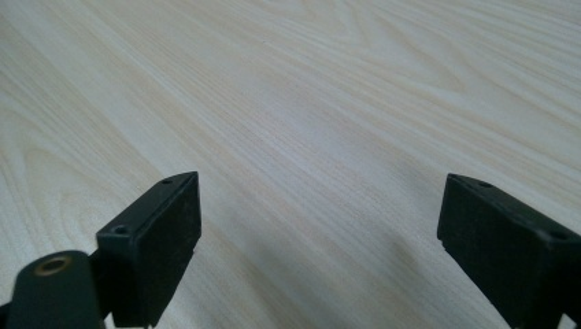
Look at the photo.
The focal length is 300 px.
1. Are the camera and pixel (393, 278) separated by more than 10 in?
no
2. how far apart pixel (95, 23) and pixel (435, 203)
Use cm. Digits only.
22.7
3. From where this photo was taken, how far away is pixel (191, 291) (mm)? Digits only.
114
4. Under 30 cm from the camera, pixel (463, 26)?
yes
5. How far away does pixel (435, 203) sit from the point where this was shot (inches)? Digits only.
4.9
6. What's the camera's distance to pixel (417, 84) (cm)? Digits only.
15.4
